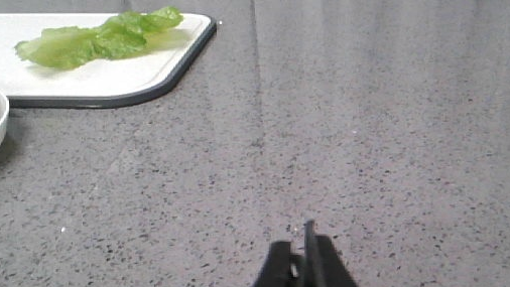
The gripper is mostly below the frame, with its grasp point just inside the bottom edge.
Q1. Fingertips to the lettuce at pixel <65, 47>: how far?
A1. Approximately 389 mm

